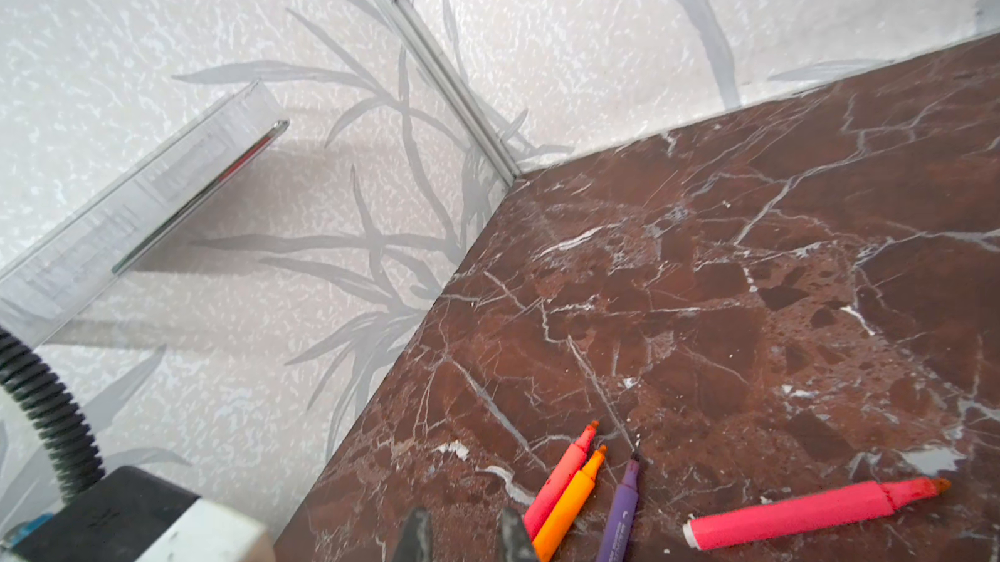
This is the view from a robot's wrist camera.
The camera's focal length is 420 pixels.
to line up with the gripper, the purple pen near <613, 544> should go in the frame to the left.
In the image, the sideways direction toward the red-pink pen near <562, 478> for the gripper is right.
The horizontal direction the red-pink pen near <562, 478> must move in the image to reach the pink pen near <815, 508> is right.
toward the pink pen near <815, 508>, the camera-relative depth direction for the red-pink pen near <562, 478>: closer
